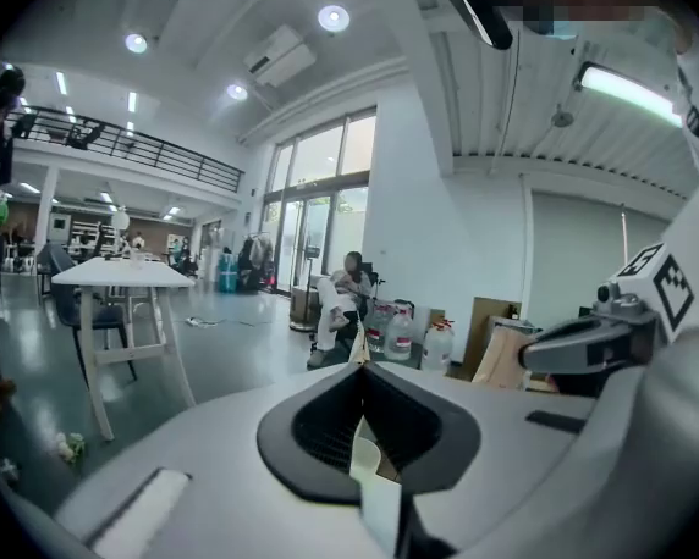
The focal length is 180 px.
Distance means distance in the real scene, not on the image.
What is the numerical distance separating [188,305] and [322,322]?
2.331 metres

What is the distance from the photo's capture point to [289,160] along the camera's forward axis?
423.8 centimetres

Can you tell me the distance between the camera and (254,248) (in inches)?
156.02

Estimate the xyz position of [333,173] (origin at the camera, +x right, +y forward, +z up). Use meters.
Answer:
(-0.356, 3.511, 2.194)

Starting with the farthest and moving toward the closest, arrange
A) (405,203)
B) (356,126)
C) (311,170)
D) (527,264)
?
(311,170)
(356,126)
(405,203)
(527,264)

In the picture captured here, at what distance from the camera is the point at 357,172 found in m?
3.144

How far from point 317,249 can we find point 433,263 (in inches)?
61.33

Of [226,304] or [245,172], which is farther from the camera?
[245,172]

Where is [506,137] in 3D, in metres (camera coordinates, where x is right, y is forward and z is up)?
(1.742, 1.336, 1.585)

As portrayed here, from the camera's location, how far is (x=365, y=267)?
2280 millimetres

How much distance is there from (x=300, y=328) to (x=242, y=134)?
6092mm

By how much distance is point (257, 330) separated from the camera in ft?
6.814

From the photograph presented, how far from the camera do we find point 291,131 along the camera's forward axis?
4.021m

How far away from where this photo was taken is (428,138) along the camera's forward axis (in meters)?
2.295

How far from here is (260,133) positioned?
4.248 m

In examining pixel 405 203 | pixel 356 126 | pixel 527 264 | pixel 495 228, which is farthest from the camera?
pixel 356 126

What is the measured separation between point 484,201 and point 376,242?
1614mm

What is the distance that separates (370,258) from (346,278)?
921mm

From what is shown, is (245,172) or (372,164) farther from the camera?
(245,172)

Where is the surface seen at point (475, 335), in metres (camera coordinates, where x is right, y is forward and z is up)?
(1.575, 1.997, -0.712)

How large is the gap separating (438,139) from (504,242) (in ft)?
4.771

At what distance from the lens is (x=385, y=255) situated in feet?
8.834
